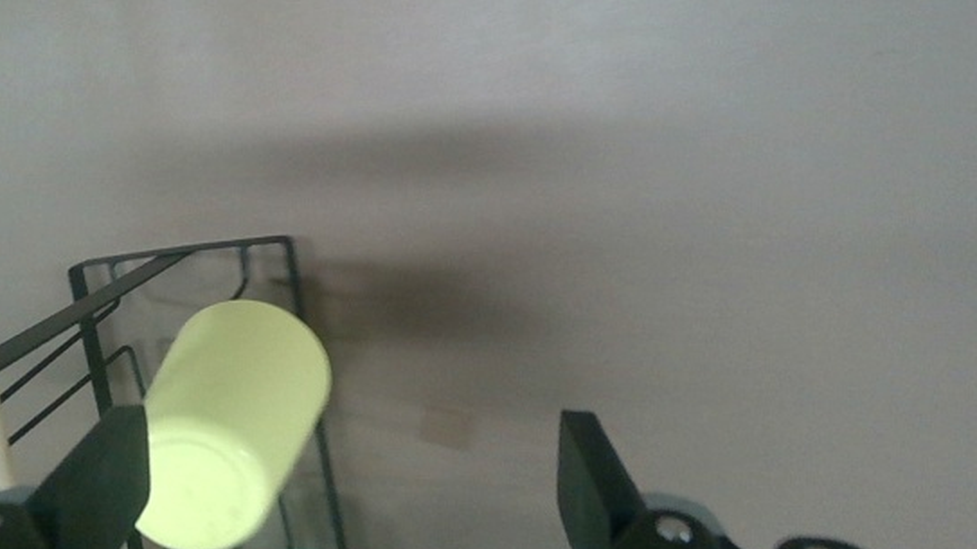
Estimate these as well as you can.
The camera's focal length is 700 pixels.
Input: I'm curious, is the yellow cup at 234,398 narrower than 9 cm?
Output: Yes.
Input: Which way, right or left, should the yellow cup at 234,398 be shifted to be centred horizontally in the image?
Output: right
